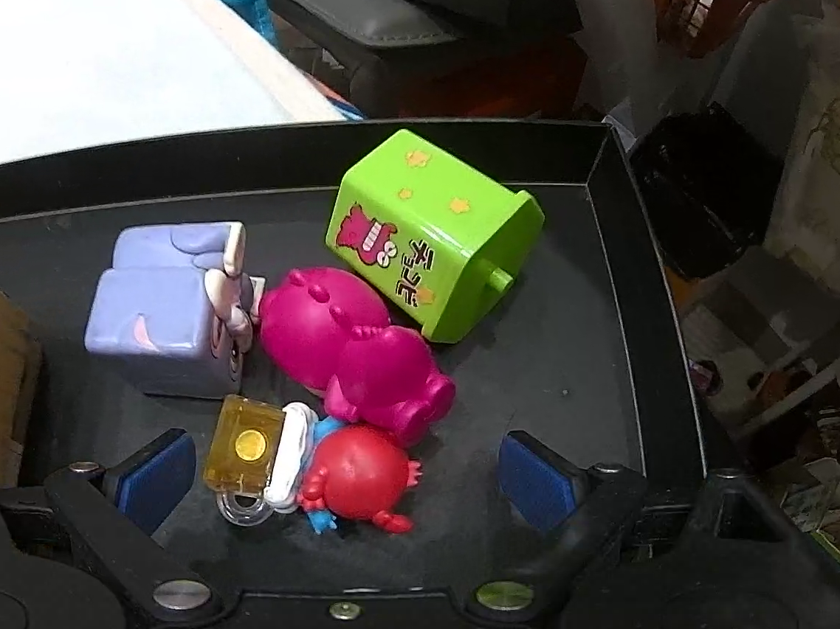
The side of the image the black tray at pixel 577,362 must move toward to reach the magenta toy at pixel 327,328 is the left.
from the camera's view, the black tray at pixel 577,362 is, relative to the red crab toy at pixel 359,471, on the right.
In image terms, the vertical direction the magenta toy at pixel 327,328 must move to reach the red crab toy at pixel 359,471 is down.
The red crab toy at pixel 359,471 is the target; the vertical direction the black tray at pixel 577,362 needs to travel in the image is down.
